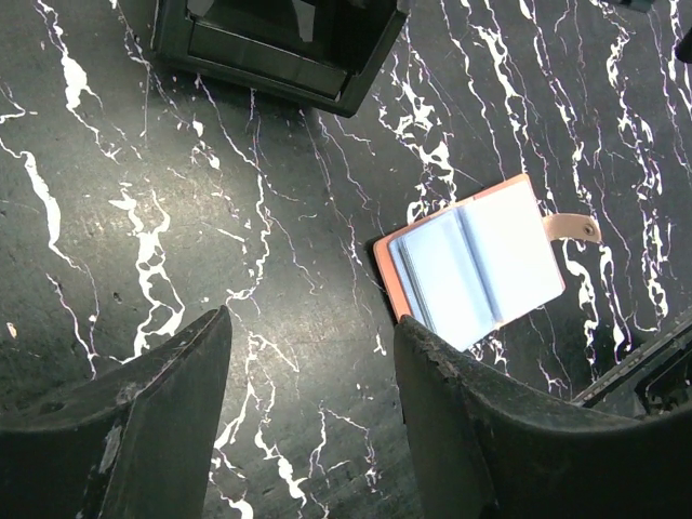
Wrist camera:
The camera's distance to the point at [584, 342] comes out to 43 centimetres.
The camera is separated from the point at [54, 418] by 6 centimetres.
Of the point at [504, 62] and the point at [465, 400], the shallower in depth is the point at [465, 400].
